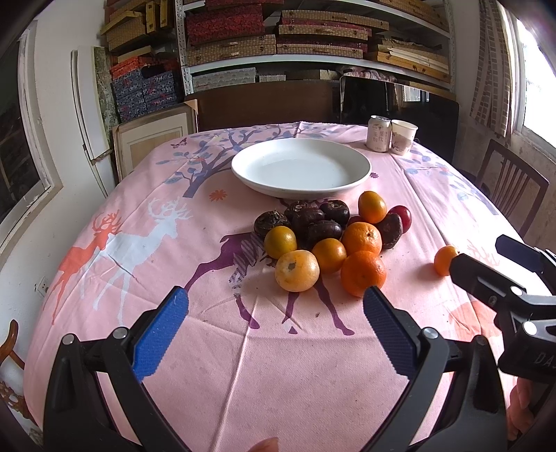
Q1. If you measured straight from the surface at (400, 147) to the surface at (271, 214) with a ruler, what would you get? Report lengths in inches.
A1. Around 16.9 in, point to point.

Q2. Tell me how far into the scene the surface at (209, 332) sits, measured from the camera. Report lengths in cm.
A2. Around 17.7 cm.

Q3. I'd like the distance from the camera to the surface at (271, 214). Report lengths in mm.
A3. Somewhere near 262 mm.

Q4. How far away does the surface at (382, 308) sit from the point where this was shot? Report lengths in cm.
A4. About 8.7 cm from the camera.

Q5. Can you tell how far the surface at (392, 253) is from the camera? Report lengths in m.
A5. The surface at (392, 253) sits about 0.237 m away.

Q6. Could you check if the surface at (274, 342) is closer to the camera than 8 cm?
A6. No.

